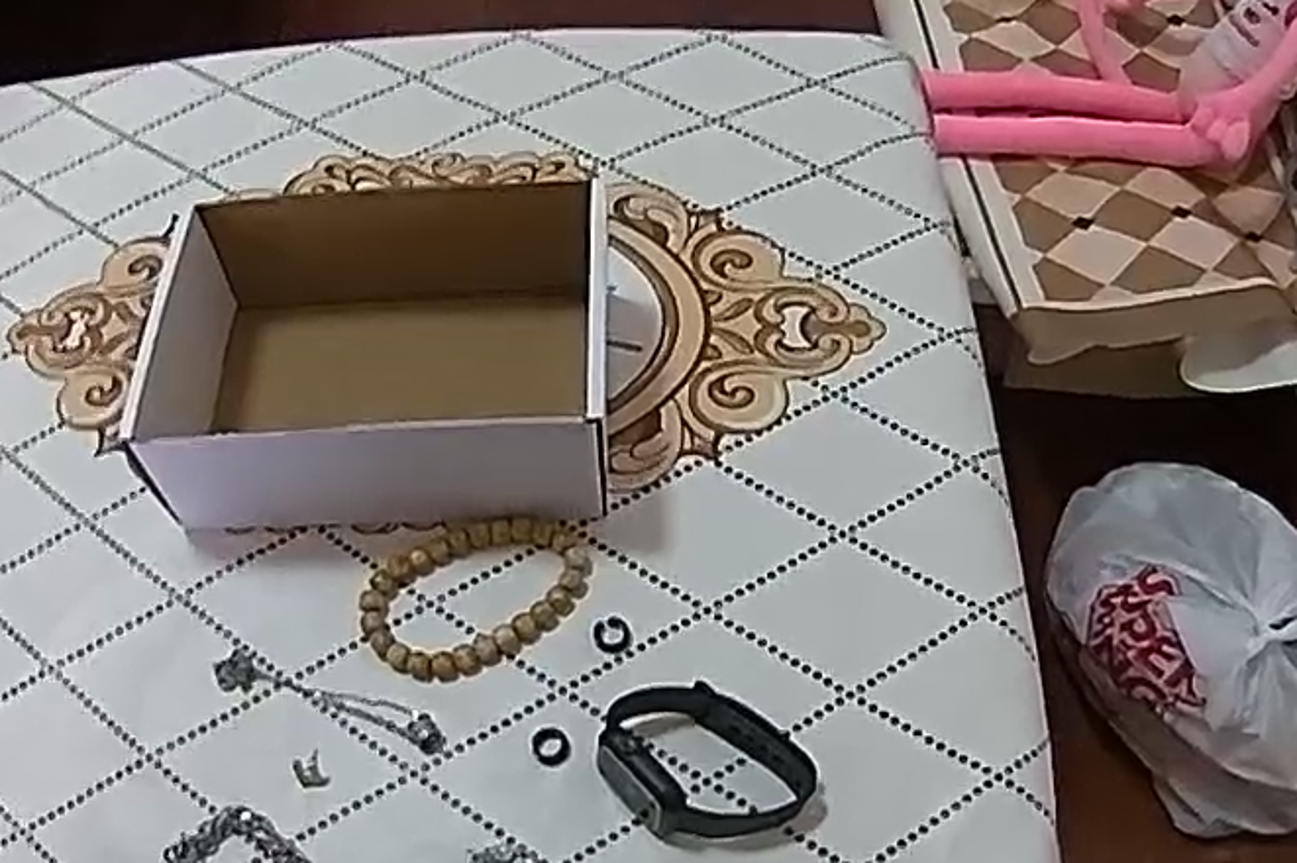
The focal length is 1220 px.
(1) Hit the white cardboard box seen at (367,352) sideways toward the farthest side edge of the frame. Which way is that, left or right?
Solution: Right
(2) Suppose the image is cut down the middle and the two halves trade places. Would the white plastic bag seen at (1217,634) then sit in the right-hand half?
Solution: No
